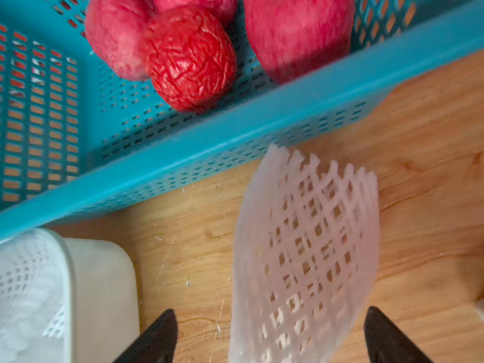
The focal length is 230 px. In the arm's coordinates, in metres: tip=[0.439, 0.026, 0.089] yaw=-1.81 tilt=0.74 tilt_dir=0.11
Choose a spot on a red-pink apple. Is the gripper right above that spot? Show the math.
Red-pink apple: at (298, 28)
Spot straight below the gripper: (304, 290)
Gap right in the picture ≈ 0.013 m (measured parallel to the ground, though from here the point appears left of the landing spot)
Gap up in the picture ≈ 0.137 m
Picture right, in the arm's axes = (cos(yaw), sin(yaw)) = (cos(-1.81), sin(-1.81)) = (-0.237, -0.972)
Picture up, in the arm's axes = (-sin(yaw), cos(yaw)) = (0.972, -0.237)
Move = gap right × picture right + gap up × picture up = 0.013 × (-0.237, -0.972) + 0.137 × (0.972, -0.237) = (0.130, -0.045) m
New position = tip + move = (0.439, 0.026) + (0.130, -0.045) = (0.569, -0.019) m
Distance to move = √(0.130² + (-0.045)²) = 0.138 m
Lined up (within 0.02 m)? 0.138 ≥ 0.02, so no
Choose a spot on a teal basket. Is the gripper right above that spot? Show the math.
Teal basket: at (74, 144)
Spot straight below the gripper: (304, 290)
Gap right in the picture ≈ -0.238 m
Gap up in the picture ≈ 0.126 m
Picture right, in the arm's axes = (cos(yaw), sin(yaw)) = (cos(-1.81), sin(-1.81)) = (-0.237, -0.972)
Picture up, in the arm's axes = (-sin(yaw), cos(yaw)) = (0.972, -0.237)
Move = gap right × picture right + gap up × picture up = -0.238 × (-0.237, -0.972) + 0.126 × (0.972, -0.237) = (0.179, 0.201) m
New position = tip + move = (0.439, 0.026) + (0.179, 0.201) = (0.618, 0.227) m
Distance to move = √(0.179² + 0.201²) = 0.269 m
Lined up (within 0.02 m)? 0.269 ≥ 0.02, so no
